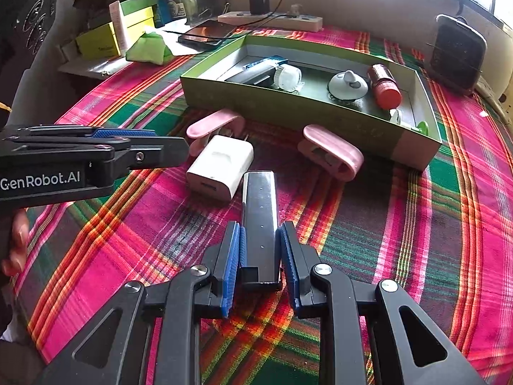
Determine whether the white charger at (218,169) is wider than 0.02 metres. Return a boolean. True
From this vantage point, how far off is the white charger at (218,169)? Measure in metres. 0.135 metres.
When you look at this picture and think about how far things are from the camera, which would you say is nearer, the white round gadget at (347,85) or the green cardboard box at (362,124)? The green cardboard box.
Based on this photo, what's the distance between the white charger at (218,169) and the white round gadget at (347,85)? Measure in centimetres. 16.1 centimetres.
